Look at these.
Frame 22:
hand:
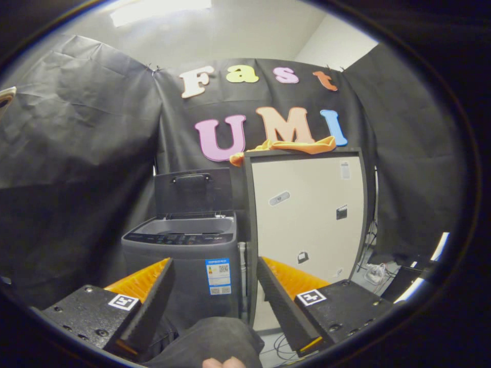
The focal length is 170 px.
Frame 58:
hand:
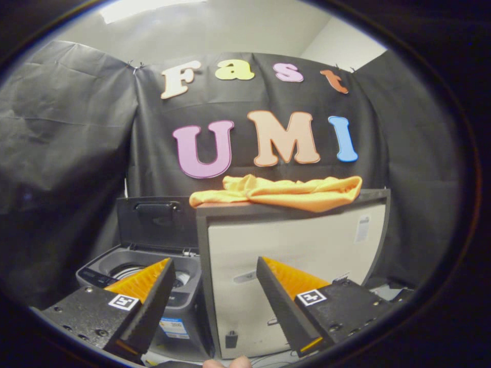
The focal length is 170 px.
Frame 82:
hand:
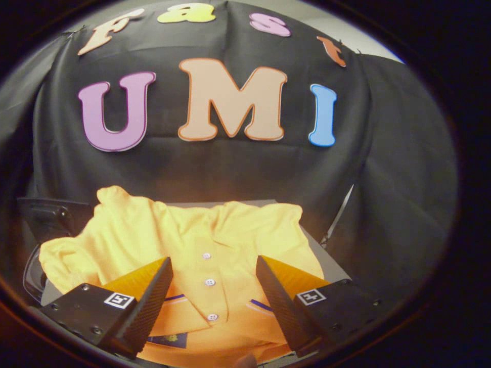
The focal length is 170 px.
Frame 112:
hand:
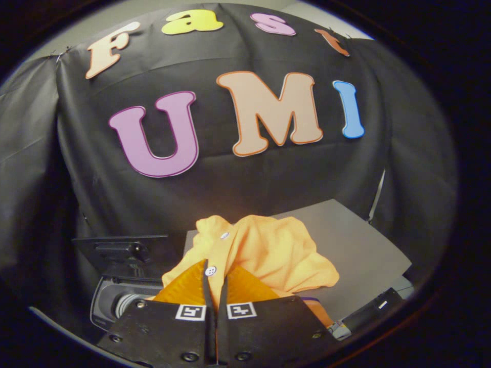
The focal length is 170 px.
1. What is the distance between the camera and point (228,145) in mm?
496
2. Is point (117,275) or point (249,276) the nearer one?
point (249,276)
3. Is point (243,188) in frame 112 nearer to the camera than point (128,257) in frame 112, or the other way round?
point (128,257) in frame 112
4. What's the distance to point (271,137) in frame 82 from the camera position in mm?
522
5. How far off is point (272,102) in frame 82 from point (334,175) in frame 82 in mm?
453
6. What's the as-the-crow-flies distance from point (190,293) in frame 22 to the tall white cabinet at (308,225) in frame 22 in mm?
372
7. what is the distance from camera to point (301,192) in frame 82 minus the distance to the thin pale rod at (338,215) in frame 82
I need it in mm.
-167
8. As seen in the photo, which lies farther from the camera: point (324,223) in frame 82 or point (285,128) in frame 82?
point (324,223) in frame 82
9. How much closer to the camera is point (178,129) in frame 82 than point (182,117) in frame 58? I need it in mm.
299
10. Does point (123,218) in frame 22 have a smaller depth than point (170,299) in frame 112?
nope
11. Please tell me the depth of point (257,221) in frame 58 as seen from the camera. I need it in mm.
211
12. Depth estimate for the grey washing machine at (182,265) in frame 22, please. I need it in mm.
349
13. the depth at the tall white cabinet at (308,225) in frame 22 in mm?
384
